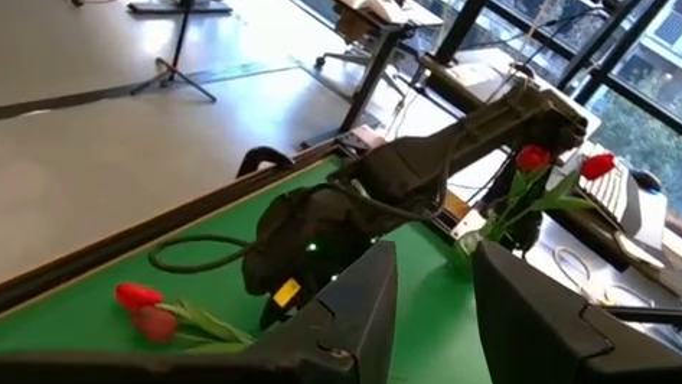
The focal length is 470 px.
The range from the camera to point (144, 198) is 179 cm.
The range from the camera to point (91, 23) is 248 cm.
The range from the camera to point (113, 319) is 52 cm.
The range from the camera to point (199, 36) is 285 cm.
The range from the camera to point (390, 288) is 9 cm.
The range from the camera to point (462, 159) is 47 cm.
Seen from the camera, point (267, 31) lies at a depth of 330 cm.
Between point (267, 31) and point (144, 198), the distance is 190 cm.
